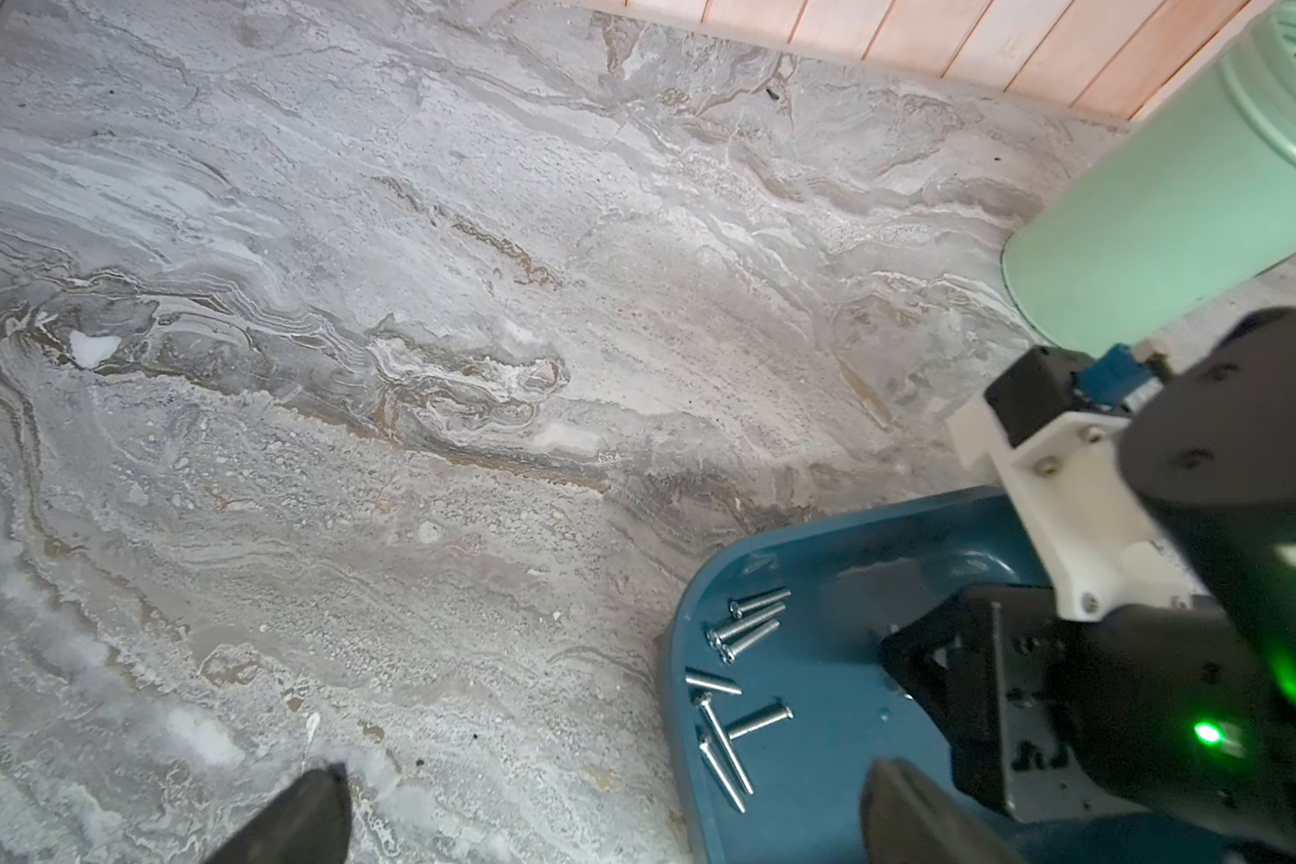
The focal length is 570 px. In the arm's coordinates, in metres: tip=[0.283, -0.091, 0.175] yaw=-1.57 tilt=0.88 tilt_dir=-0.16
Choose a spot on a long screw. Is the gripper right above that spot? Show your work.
Long screw: pixel (741, 775)
Where the gripper would land: (536, 741)
Offset right in the picture ≈ 0.089 m
Offset up in the picture ≈ -0.013 m
Picture right, in the arm's axes = (cos(yaw), sin(yaw)) = (cos(-1.57), sin(-1.57)) = (0.001, -1.000)
Picture up, in the arm's axes = (-sin(yaw), cos(yaw)) = (1.000, 0.001)
Move = offset right × picture right + offset up × picture up = 0.089 × (0.001, -1.000) + (-0.013) × (1.000, 0.001) = (-0.013, -0.089) m
Target = tip + move = (0.283, -0.091) + (-0.013, -0.089) = (0.270, -0.180) m
Distance to move = √((-0.013)² + (-0.089)²) = 0.090 m
Lined up (within 0.02 m)? 0.090 ≥ 0.02, so no
